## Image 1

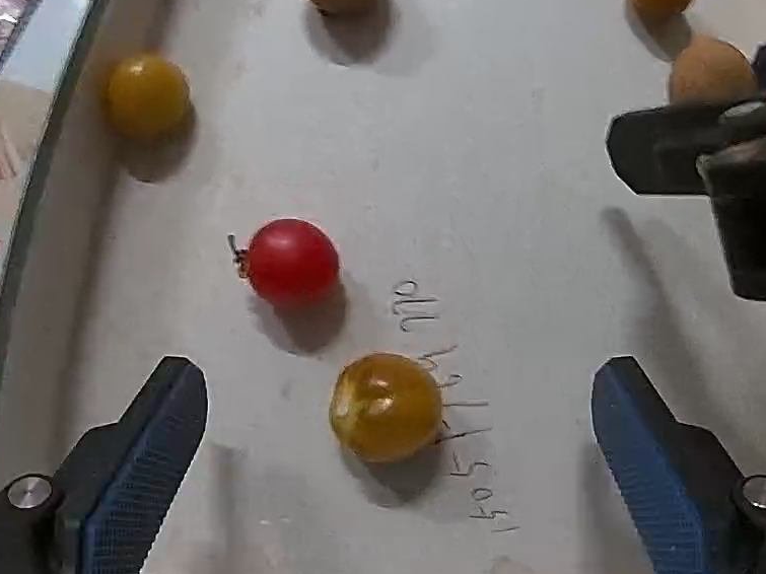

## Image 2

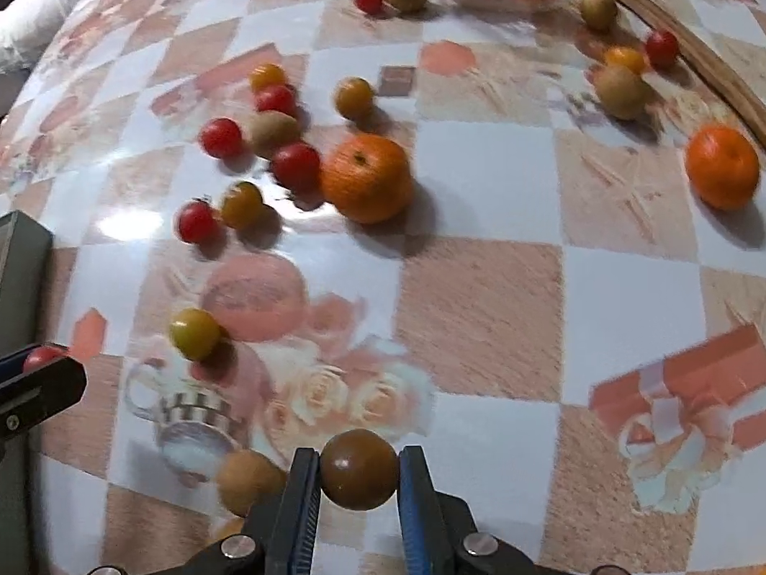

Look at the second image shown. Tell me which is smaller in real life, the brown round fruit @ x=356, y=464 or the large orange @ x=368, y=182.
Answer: the brown round fruit
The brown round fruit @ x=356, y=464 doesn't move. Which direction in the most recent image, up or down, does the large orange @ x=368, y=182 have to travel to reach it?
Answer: down
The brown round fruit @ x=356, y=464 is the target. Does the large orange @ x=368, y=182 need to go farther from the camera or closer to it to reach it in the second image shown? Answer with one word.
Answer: closer
